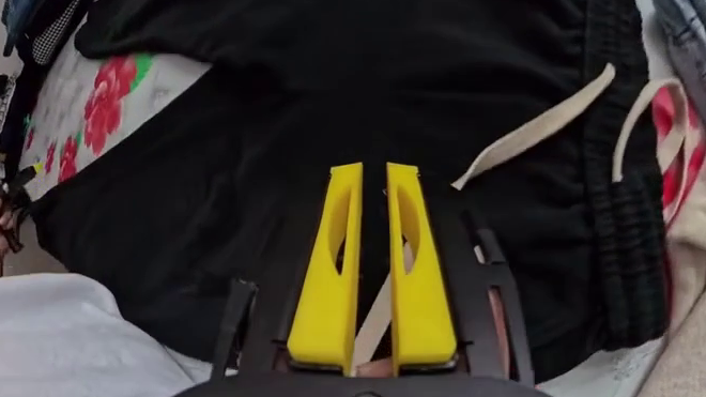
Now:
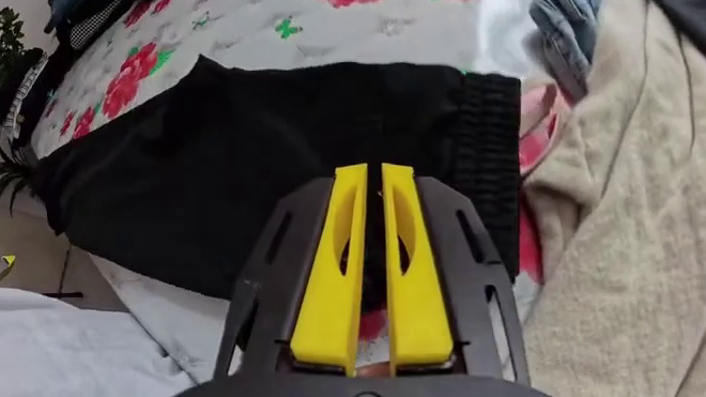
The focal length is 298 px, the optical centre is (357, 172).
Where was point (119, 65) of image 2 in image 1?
[92, 80]
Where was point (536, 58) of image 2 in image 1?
[658, 51]
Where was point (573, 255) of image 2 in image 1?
[705, 313]
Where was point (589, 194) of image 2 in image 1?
out of view
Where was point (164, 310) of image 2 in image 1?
out of view
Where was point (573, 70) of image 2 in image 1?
out of view
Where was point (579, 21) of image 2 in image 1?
out of view
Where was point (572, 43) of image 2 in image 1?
out of view
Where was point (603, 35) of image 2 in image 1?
out of view
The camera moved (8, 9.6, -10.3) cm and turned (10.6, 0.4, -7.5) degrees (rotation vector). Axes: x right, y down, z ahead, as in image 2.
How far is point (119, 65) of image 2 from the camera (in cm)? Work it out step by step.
In image 1: (92, 80)
Lens distortion: too large to triangulate
Estimated depth ≈ 59.9 cm
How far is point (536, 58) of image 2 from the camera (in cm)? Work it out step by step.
In image 1: (658, 51)
Lens distortion: too large to triangulate
Estimated depth ≈ 29.4 cm
